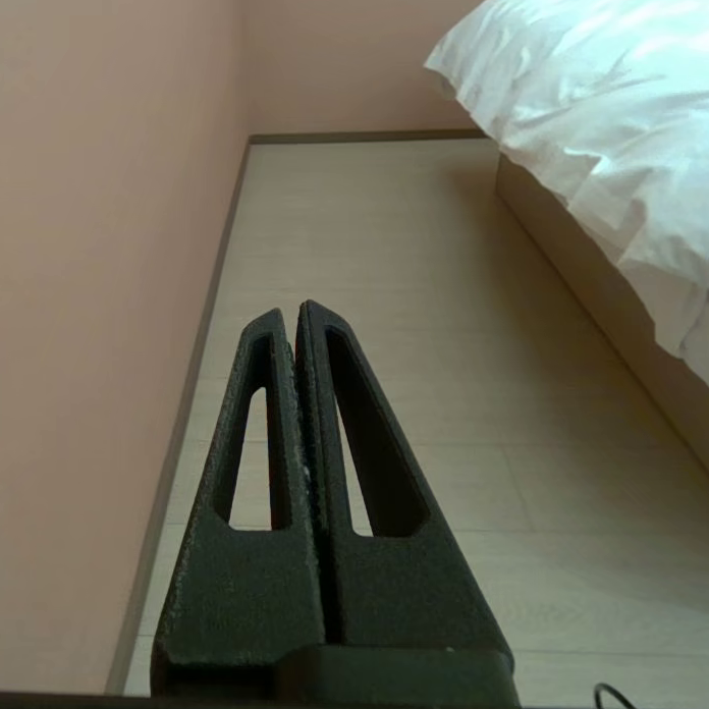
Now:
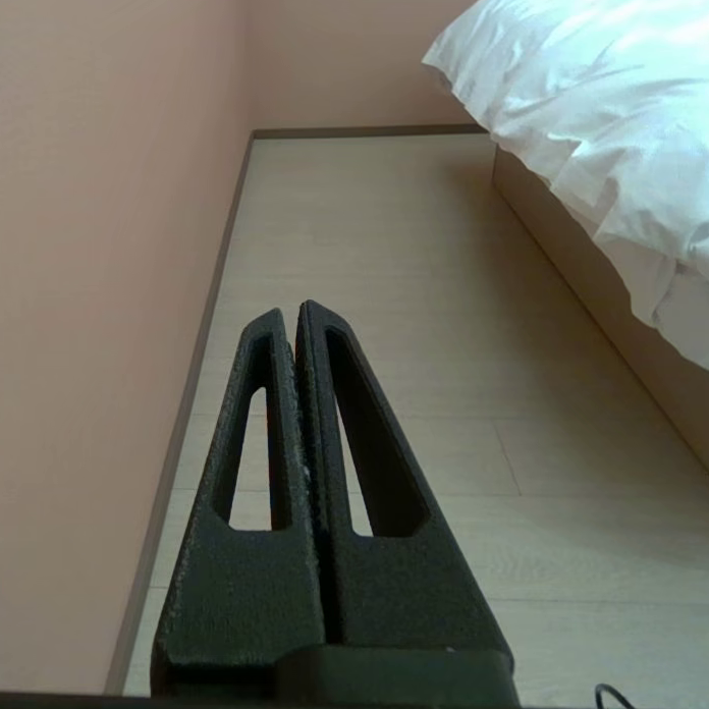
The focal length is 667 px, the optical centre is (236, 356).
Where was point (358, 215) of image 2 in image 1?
[358, 224]
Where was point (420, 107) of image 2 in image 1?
[421, 112]
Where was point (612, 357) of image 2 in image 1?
[626, 378]
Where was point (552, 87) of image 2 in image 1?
[565, 96]
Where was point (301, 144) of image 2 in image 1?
[299, 149]
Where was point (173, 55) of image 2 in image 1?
[165, 61]
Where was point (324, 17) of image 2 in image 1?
[324, 20]
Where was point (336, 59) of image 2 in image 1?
[336, 62]
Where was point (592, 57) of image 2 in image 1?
[608, 65]
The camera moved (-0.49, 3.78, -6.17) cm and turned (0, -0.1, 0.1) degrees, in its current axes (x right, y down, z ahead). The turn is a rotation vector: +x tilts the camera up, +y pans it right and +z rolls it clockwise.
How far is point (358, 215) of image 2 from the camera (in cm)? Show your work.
Same point in image 1: (358, 224)
Lens distortion: small
Corrected for the turn = (358, 224) rotated by (0, 0.1, -0.1) degrees = (359, 224)
Disparity in y = 224 − 215 = 9 px, too small to triangulate
Depth ≈ 205.4 cm
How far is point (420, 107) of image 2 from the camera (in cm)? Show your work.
Same point in image 1: (421, 112)
Lens distortion: small
Corrected for the turn = (421, 112) rotated by (0, 0.1, -0.1) degrees = (422, 112)
Disparity in y = 112 − 107 = 5 px, too small to triangulate
Depth ≈ 279.1 cm
